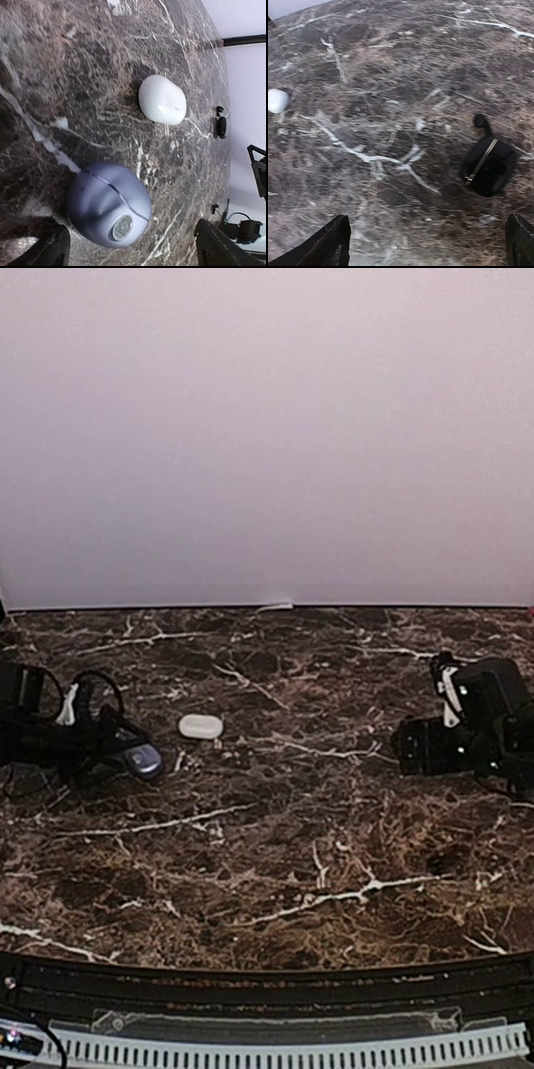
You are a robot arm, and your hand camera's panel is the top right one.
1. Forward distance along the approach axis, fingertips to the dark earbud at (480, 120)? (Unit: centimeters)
roughly 11.8 cm
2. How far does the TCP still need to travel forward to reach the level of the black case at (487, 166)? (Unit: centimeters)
roughly 7.2 cm
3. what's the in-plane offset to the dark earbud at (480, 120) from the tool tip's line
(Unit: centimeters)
5.3 cm to the right, 1.1 cm up
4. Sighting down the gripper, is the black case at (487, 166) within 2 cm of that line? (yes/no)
no
